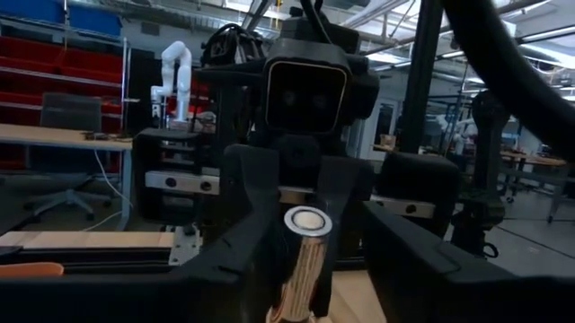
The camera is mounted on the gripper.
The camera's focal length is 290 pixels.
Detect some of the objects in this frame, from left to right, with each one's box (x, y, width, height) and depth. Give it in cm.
- wooden desk: [0, 231, 386, 92]; 49.6 cm
- wooden desk: [0, 124, 132, 107]; 214.9 cm
- red storage bin: [0, 37, 62, 37]; 276.9 cm
- red storage bin: [0, 92, 42, 17]; 274.3 cm
- red storage bin: [0, 103, 40, 24]; 274.8 cm
- red storage bin: [0, 72, 66, 25]; 272.8 cm
- black office chair: [25, 93, 86, 127]; 269.1 cm
- red storage bin: [61, 48, 61, 35]; 303.7 cm
- blue storage bin: [69, 5, 52, 32]; 307.5 cm
- red storage bin: [102, 100, 19, 16]; 303.6 cm

